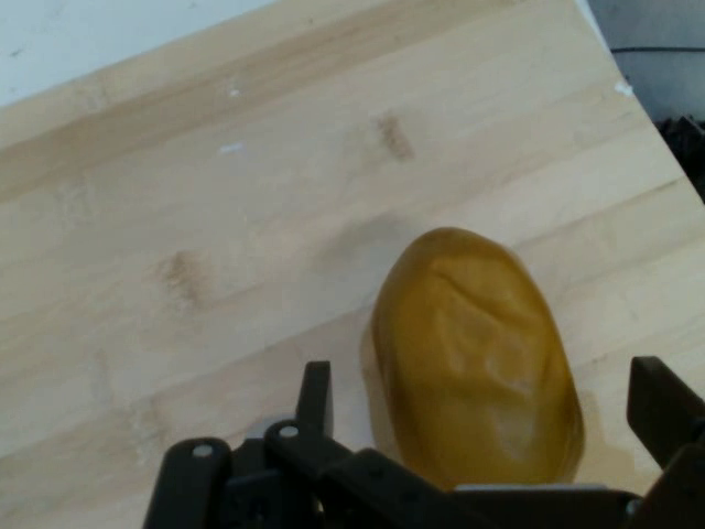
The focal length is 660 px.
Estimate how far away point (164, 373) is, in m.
0.248
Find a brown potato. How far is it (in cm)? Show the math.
Position in the image: (483, 405)
Edge pixels: (384, 385), (559, 340)
Size in the image = √((559 - 384)² + (385 - 340)²) = 181 px
Actual size ≈ 5.3 cm
Distance from the camera = focal length · actual size / size in the image = 660 · 5.3 / 181 = 19.3 cm
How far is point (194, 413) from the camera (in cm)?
24.3
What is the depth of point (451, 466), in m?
0.182
